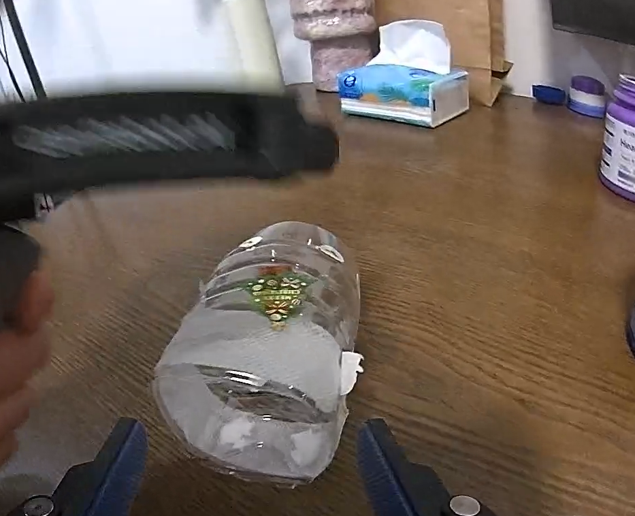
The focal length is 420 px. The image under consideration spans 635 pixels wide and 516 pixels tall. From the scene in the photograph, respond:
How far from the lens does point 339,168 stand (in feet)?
1.236

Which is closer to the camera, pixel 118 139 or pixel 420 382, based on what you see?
pixel 118 139

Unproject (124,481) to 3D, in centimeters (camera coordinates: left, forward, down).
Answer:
(4.5, 8.1, 5.3)

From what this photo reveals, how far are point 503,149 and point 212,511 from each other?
396 millimetres

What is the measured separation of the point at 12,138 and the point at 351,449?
0.500 feet

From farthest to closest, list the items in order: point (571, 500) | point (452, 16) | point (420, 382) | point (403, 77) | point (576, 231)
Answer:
point (452, 16) > point (403, 77) > point (576, 231) > point (420, 382) > point (571, 500)

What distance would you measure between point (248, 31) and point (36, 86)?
0.505 metres

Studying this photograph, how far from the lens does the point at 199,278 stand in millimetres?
264

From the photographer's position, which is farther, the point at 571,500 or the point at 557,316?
the point at 557,316

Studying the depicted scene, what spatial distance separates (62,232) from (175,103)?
37.6cm

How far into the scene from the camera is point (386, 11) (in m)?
0.566

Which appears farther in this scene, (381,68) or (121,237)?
(381,68)

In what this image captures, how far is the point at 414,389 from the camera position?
0.173 metres

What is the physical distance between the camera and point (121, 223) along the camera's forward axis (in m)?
0.356

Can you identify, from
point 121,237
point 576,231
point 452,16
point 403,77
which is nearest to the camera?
point 576,231

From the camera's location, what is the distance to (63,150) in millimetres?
63

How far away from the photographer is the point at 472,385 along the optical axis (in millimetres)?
170

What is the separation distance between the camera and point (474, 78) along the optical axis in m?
0.504

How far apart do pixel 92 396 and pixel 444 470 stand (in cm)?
17.7

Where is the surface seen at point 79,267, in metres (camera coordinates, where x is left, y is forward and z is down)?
(0.194, 0.305, 0.003)

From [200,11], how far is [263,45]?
0.358 meters

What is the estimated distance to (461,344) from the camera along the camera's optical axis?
0.191 metres

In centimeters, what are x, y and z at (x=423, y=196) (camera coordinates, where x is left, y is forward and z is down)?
(-8.2, 31.4, -4.8)
